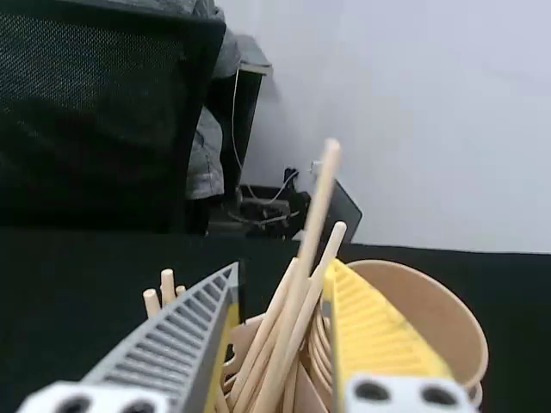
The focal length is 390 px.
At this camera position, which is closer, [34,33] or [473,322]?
[473,322]

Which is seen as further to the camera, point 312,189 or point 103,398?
point 312,189

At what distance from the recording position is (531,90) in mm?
741

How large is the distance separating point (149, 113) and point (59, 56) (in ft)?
0.49

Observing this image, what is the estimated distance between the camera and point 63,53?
1.849 ft

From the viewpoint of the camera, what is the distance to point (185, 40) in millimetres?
601

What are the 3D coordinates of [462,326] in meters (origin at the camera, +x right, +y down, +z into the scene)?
(0.096, 0.061, 0.193)

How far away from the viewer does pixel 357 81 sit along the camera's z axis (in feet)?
4.09

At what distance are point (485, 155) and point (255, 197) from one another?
3.267 ft

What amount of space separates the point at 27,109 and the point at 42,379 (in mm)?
449

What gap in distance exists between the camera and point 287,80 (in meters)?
1.48

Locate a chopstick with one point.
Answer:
(314, 216)

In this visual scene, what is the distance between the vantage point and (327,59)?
4.633ft

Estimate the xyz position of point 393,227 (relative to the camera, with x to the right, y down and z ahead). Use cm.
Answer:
(35.1, 7.1, 107.8)

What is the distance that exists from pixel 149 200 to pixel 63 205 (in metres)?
0.15

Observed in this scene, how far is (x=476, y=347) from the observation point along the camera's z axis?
0.18 metres

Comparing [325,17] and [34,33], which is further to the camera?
[325,17]

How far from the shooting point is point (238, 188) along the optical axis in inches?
65.47
